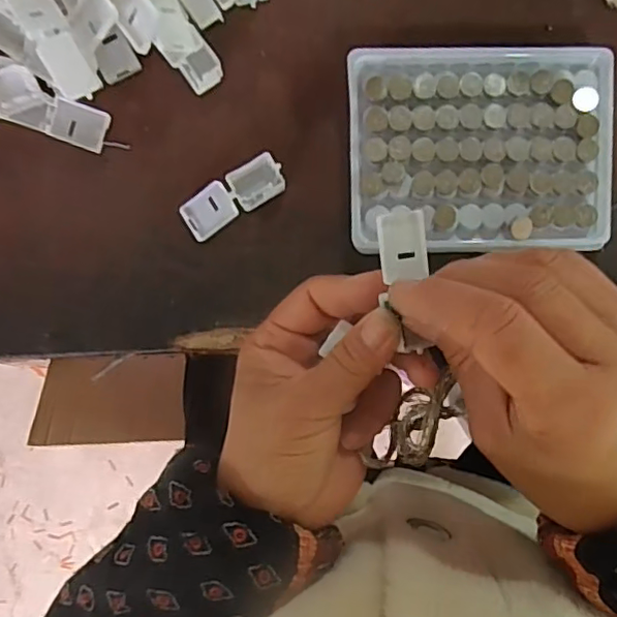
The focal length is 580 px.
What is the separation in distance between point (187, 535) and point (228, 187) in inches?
6.69

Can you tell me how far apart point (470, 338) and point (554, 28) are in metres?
0.21

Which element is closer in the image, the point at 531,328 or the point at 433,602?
the point at 531,328

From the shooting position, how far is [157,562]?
24.8cm

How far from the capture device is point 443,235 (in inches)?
11.70

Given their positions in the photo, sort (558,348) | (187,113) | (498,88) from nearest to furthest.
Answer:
(558,348)
(498,88)
(187,113)

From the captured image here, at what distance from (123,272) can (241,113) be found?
10.3 centimetres

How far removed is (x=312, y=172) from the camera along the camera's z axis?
322 millimetres

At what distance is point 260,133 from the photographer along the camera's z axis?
12.57 inches

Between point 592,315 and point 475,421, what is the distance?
60 mm

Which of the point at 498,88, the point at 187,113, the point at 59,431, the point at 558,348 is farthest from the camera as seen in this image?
the point at 59,431

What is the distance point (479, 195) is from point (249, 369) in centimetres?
14.5

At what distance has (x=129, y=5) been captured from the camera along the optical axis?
0.30 m

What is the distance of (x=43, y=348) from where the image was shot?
323 millimetres

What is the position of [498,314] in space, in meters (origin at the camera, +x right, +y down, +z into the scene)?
(0.060, 0.002, 0.179)

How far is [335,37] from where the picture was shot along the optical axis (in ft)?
1.05

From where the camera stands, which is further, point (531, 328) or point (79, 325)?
point (79, 325)

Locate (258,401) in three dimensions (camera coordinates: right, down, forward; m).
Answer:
(-0.020, 0.041, 0.249)

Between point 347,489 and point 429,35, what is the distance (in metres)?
0.24

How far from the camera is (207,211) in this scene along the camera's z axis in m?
0.32

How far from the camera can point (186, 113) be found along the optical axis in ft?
1.06

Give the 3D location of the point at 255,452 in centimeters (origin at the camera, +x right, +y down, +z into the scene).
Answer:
(-2.2, 6.2, 24.5)

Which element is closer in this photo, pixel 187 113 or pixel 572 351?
pixel 572 351
